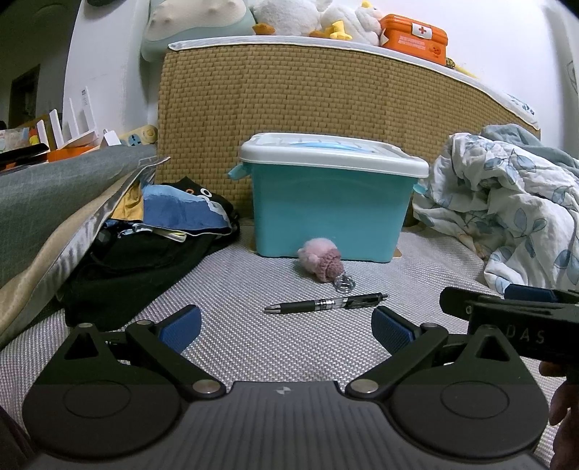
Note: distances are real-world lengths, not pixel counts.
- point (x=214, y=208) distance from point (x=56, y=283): 0.29 m.
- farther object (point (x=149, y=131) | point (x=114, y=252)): Point (x=149, y=131).
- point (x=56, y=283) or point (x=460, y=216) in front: Point (x=56, y=283).
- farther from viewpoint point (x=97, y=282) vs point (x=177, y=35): Point (x=177, y=35).
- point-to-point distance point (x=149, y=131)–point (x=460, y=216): 0.74 m.
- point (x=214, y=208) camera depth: 0.45 m.
